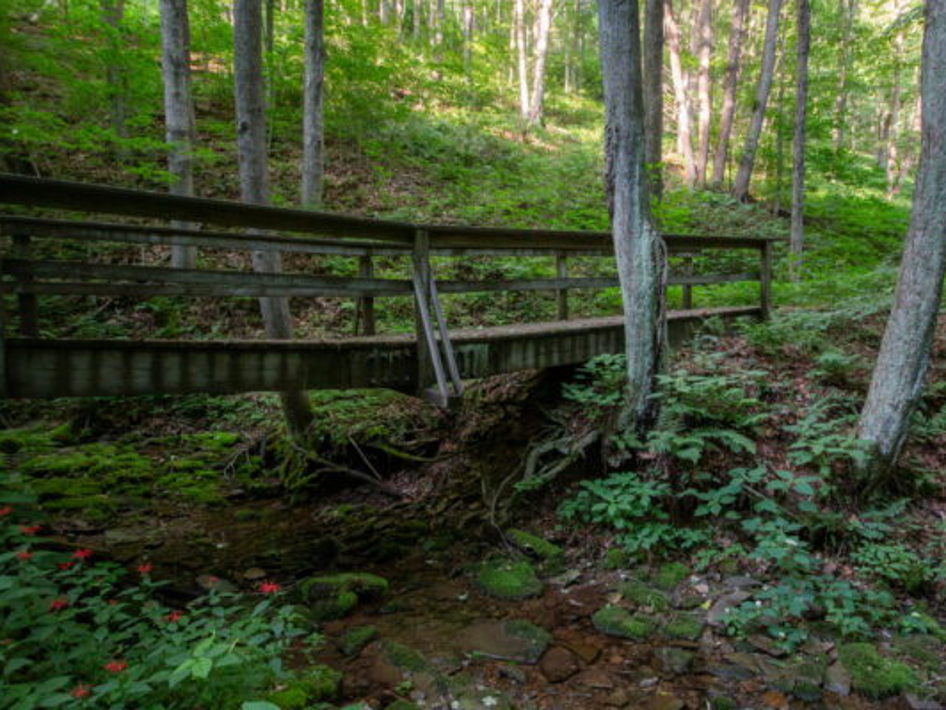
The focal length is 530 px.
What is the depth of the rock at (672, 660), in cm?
335.5
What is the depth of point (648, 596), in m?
4.018
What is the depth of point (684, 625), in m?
3.642
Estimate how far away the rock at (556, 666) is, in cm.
334.8
